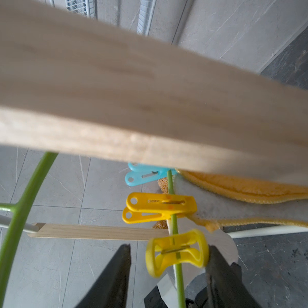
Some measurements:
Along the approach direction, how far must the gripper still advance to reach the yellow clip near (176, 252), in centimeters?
1 cm
